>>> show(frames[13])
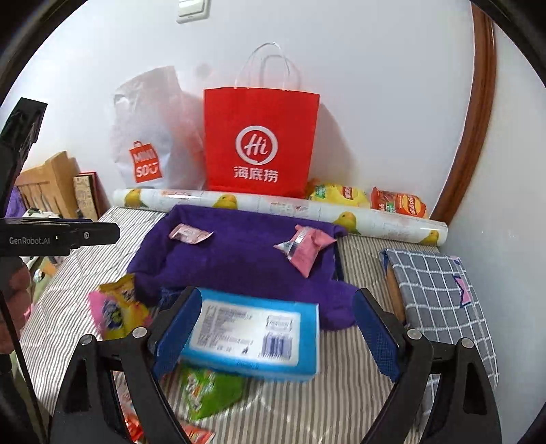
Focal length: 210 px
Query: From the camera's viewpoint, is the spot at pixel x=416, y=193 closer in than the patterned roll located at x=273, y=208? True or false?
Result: false
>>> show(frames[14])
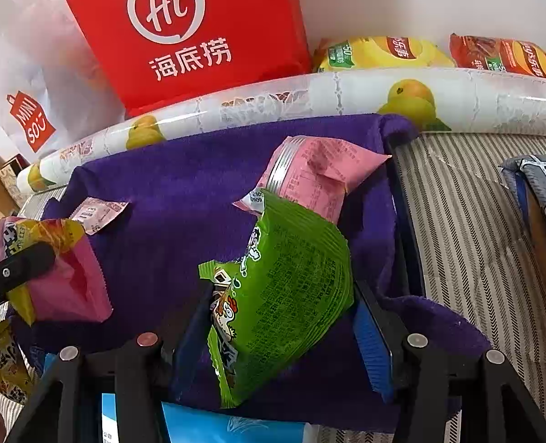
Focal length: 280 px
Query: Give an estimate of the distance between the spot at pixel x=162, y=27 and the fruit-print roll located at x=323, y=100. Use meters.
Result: around 0.173 m
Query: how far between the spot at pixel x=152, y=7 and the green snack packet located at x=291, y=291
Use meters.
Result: around 0.272 m
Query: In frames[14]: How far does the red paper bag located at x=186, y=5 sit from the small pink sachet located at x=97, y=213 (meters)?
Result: around 0.213 m
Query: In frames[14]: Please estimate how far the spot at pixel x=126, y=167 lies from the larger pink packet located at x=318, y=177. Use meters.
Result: around 0.212 m
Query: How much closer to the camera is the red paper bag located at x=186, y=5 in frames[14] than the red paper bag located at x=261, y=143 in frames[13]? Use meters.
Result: 0.200 m
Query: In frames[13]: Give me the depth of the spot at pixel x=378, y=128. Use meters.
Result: around 0.439 m
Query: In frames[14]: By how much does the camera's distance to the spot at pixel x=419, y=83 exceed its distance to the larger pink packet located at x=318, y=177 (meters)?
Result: around 0.028 m
